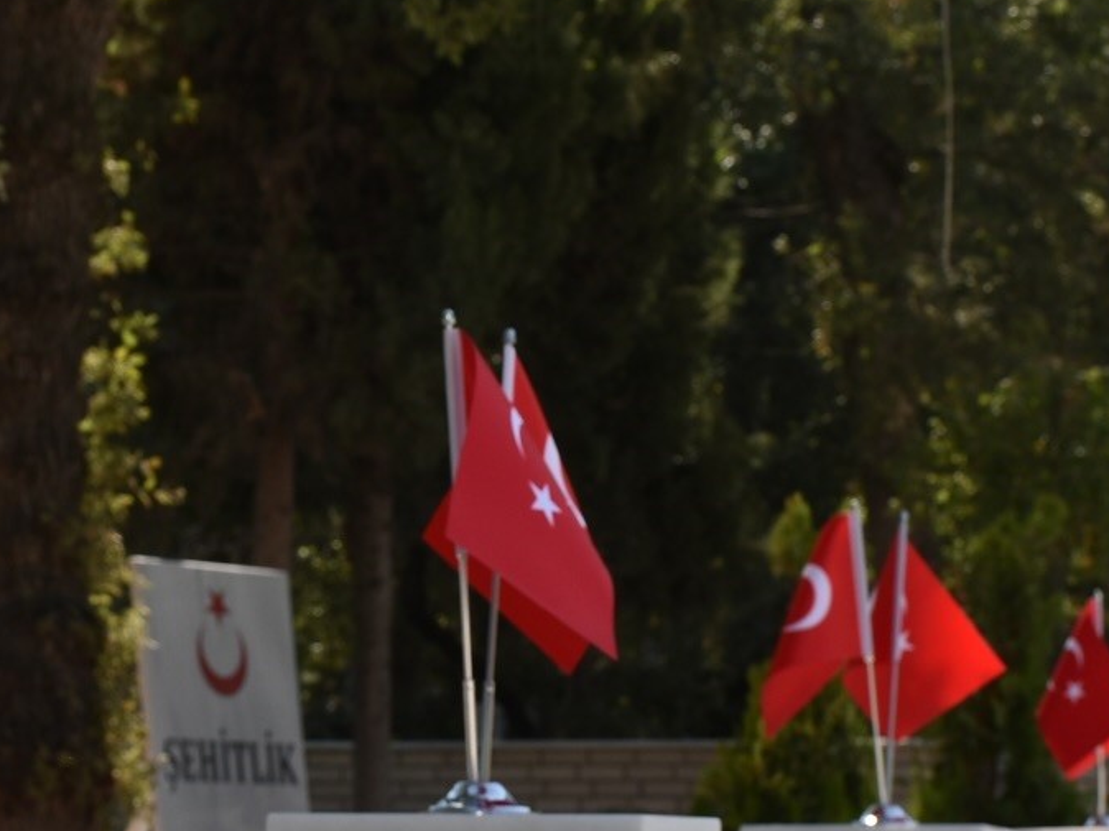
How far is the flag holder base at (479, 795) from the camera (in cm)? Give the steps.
Edge pixels: (427, 810), (530, 809)
Real size ≈ 12.8 cm
Size in pixels = √((530 − 427)² + (810 − 809)²) = 103 px
Focal length ≈ 3210 px
Distance from the camera = focal length × real size ÷ size in pixels = 3210 × 12.8 ÷ 103 = 398.9 cm
